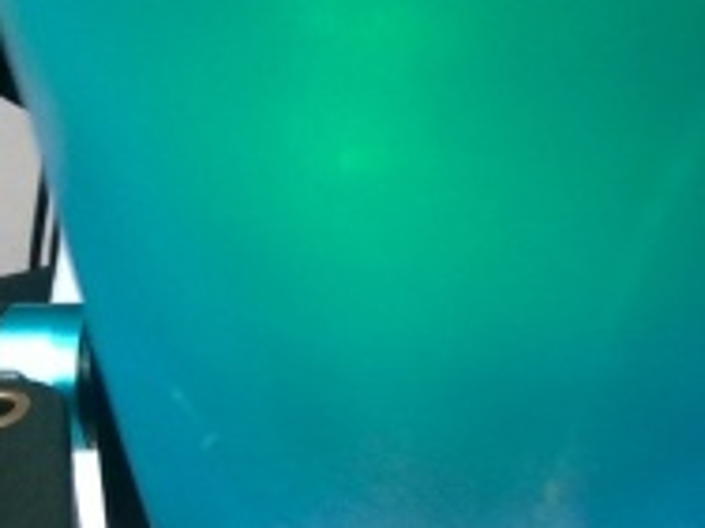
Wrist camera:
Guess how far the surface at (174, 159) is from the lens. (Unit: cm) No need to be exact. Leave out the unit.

5

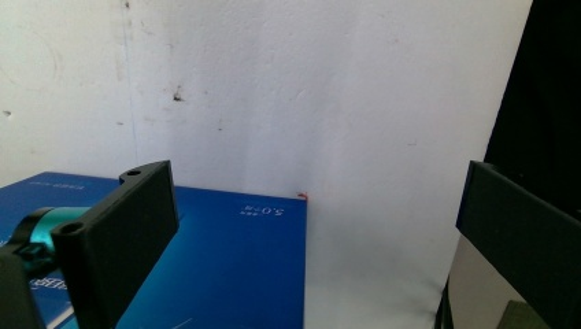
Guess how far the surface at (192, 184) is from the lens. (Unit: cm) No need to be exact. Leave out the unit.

27

